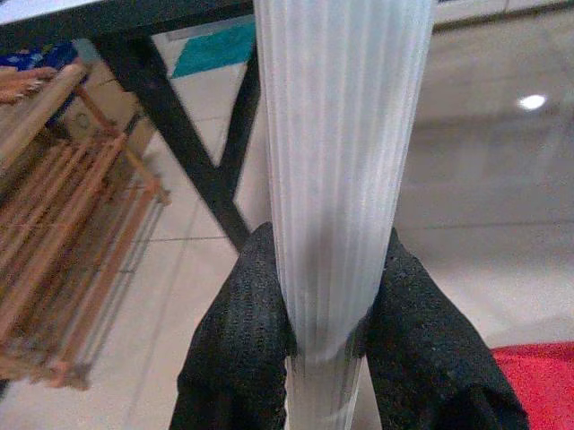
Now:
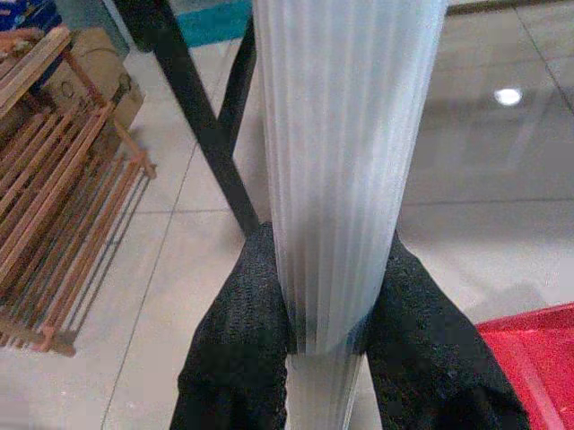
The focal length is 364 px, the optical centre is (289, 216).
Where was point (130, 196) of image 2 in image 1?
[144, 223]
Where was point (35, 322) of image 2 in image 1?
[50, 354]
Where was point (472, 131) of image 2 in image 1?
[492, 147]
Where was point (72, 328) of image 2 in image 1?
[86, 361]
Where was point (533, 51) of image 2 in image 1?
[554, 60]
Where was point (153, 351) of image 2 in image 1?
[167, 385]
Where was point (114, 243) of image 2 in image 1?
[128, 271]
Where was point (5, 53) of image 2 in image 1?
[20, 93]
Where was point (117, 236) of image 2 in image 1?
[131, 265]
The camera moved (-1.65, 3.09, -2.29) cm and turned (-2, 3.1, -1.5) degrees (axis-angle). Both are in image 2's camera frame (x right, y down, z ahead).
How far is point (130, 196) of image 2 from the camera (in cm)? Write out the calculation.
Match in image 1: (144, 223)
Lens distortion: small
Without the rotation = (144, 223) rotated by (2, -3.1, 1.5) degrees = (121, 206)
Disparity in y = 206 - 196 = 10 px
Pixels from centre = 206 - 216 = -10 px
Depth = (focal length * move down - pixels from centre * move ahead) / disparity = (364 * 3.09 - (-10) * (-2.29)) / 10 = (1124.76 - 22.9) / 10 = 1101.86 / 10 = 110.2 cm
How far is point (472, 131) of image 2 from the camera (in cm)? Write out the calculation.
Match in image 1: (492, 147)
Lens distortion: small
Without the rotation = (492, 147) rotated by (2, -3.1, 1.5) degrees = (470, 141)
Disparity in y = 141 - 131 = 10 px
Pixels from centre = 141 - 216 = -75 px
Depth = (focal length * move down - pixels from centre * move ahead) / disparity = (364 * 3.09 - (-75) * (-2.29)) / 10 = (1124.76 - 171.75) / 10 = 953.01 / 10 = 95.3 cm
